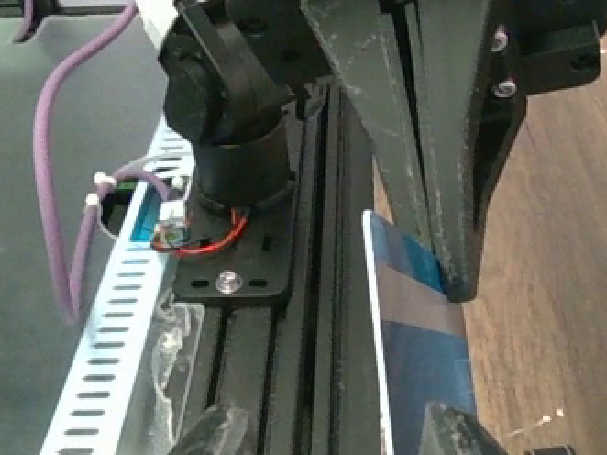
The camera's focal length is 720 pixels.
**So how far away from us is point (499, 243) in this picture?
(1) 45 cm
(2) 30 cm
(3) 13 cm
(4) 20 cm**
1

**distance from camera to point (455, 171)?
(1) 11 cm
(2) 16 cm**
2

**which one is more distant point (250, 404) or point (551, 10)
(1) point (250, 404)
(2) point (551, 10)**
1

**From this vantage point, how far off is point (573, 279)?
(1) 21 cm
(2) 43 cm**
2

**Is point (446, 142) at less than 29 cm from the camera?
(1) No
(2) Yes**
2

